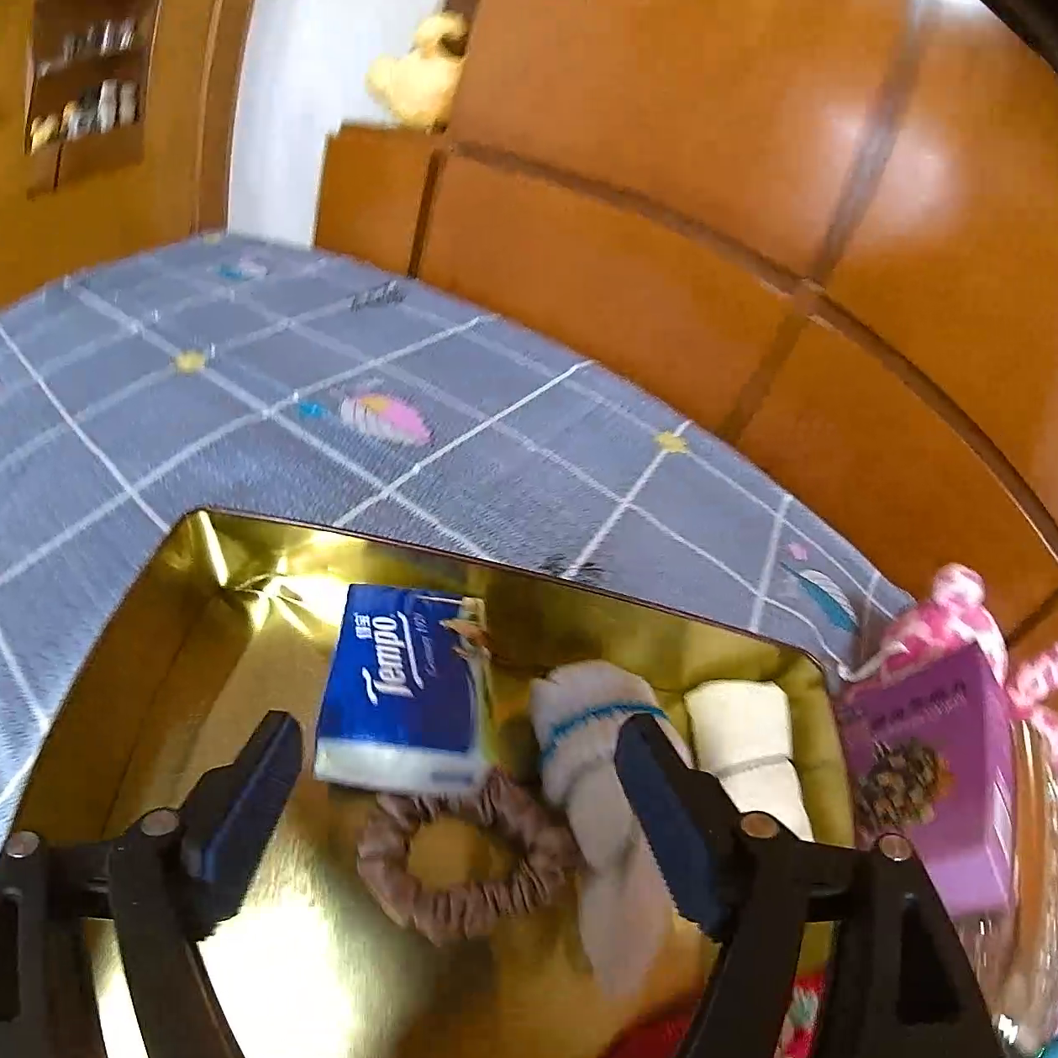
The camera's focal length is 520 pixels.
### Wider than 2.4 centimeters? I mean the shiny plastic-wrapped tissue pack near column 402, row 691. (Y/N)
Y

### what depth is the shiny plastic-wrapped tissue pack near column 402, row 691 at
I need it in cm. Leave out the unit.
15.6

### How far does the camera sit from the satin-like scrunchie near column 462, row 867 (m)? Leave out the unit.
0.165

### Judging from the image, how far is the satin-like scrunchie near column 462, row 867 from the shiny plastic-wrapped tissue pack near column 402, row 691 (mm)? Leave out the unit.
72

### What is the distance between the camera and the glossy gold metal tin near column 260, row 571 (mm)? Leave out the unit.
209

